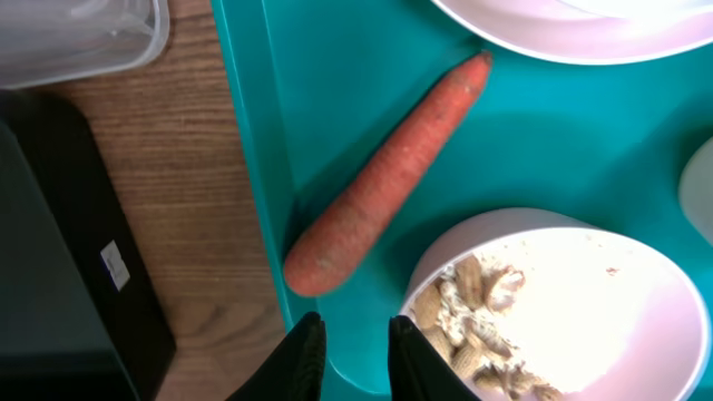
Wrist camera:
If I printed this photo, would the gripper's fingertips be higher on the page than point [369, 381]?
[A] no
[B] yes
B
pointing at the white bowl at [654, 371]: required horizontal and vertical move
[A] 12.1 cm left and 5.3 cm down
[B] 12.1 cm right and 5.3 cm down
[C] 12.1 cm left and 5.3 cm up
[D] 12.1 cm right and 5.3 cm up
B
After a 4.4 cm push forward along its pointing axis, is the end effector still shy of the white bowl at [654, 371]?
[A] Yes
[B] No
B
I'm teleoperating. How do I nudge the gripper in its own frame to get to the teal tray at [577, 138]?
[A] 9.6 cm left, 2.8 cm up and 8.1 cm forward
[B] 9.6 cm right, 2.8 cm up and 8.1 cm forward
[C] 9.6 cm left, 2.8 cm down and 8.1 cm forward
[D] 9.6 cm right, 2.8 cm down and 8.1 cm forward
B
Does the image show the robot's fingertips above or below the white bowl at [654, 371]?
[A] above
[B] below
A
